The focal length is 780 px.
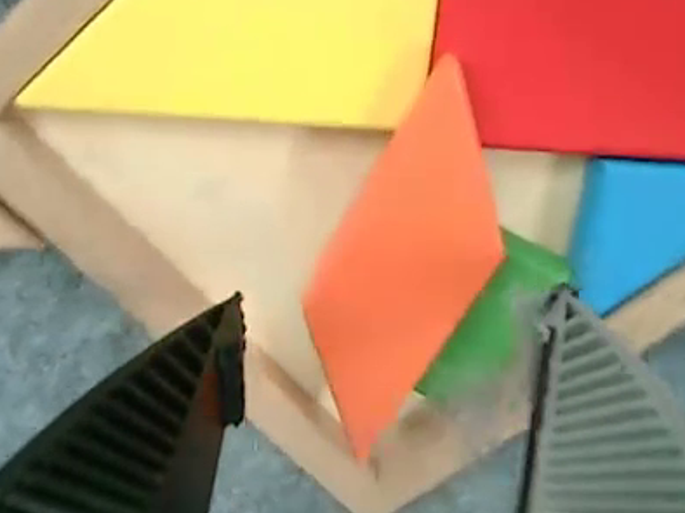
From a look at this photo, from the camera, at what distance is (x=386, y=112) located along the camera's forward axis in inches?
5.13

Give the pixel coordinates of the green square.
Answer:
(491, 334)

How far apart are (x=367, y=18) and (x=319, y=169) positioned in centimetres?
3.0

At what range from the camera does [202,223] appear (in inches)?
5.76

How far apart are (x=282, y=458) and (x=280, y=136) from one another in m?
0.073

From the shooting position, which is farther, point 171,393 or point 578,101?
point 578,101

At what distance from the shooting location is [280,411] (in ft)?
0.517

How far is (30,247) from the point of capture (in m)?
0.142

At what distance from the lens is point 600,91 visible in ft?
0.426

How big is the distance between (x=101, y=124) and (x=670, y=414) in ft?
0.329

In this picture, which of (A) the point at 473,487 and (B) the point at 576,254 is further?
(A) the point at 473,487

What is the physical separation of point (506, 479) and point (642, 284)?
56mm

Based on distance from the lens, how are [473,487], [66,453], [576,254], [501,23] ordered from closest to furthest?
[66,453], [501,23], [576,254], [473,487]

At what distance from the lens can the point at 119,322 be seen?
0.516 ft

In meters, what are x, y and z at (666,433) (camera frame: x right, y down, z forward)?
(0.037, 0.020, 0.094)

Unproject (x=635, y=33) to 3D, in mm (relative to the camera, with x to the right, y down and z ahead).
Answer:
(46, -35, 126)

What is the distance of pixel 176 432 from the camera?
10.0cm

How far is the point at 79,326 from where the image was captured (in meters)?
0.157
